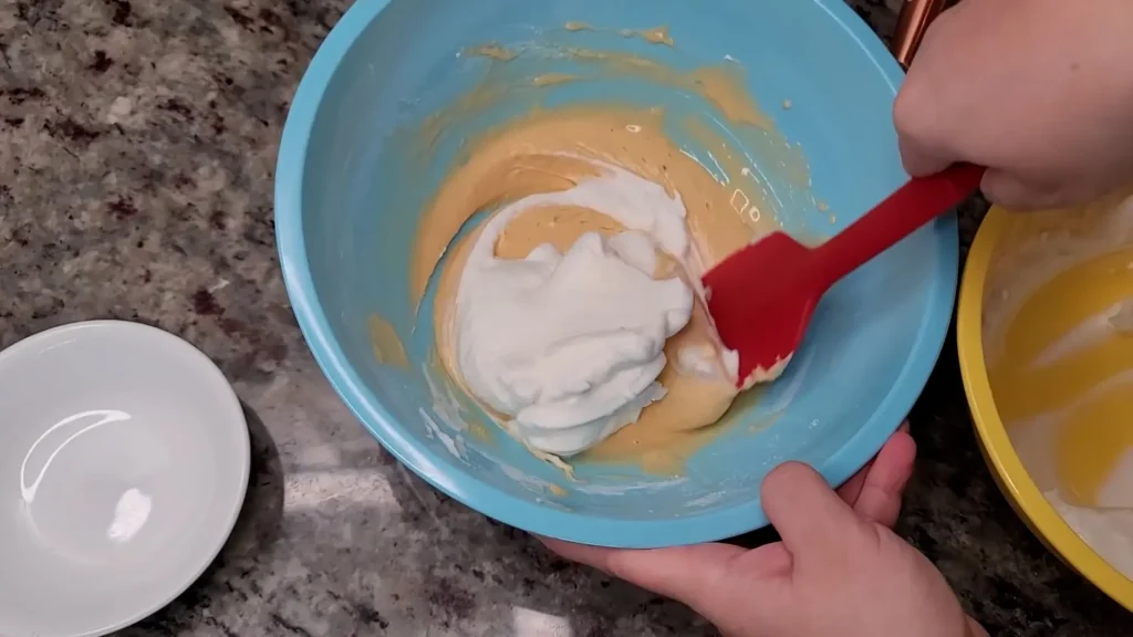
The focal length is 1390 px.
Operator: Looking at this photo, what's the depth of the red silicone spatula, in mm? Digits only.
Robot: 606
